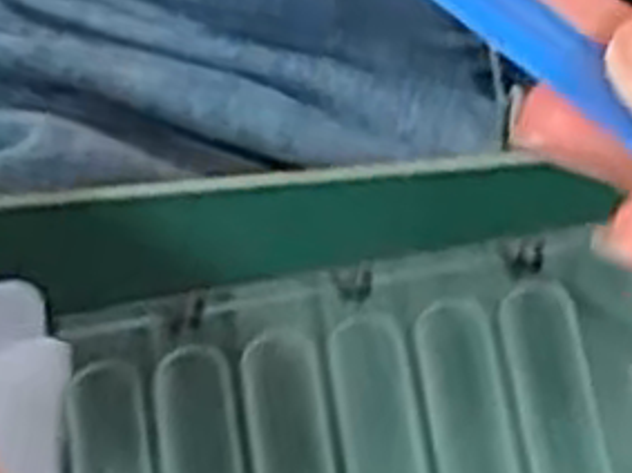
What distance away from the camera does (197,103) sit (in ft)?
1.247

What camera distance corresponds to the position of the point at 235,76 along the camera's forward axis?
38.1cm

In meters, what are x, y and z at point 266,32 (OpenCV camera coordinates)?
(-0.012, -0.051, 0.394)

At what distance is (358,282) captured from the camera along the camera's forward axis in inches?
8.42

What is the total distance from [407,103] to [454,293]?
16.4cm

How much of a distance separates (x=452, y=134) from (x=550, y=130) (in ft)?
0.665

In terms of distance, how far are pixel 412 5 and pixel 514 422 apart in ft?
0.564

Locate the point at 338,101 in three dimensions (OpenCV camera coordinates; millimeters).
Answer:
(6, -32, 372)

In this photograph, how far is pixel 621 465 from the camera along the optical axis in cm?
19.9

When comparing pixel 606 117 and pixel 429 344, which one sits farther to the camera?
pixel 429 344

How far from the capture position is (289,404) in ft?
0.680

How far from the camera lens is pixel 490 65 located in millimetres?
379

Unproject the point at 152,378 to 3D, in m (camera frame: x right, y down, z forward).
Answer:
(-0.022, 0.019, 0.211)

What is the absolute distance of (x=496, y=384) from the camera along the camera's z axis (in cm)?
20.5

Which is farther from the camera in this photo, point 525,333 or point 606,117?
point 525,333

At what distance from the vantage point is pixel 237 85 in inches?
14.90

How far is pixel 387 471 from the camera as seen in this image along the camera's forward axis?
0.202 meters

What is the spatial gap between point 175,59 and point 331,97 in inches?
1.65

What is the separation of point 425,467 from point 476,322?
0.022m
